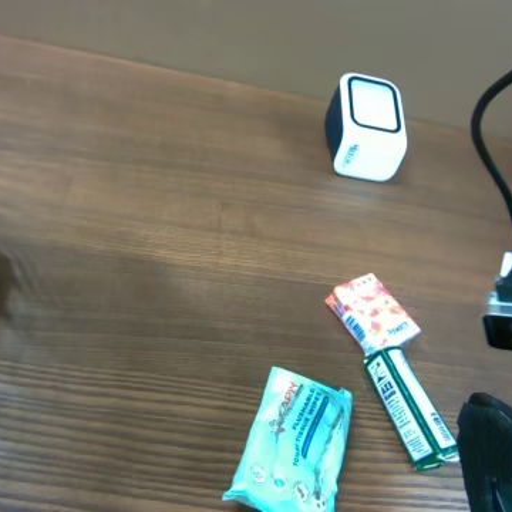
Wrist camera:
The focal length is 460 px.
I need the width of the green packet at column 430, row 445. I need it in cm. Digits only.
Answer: 3.4
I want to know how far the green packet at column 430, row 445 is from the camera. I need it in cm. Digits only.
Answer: 35.3
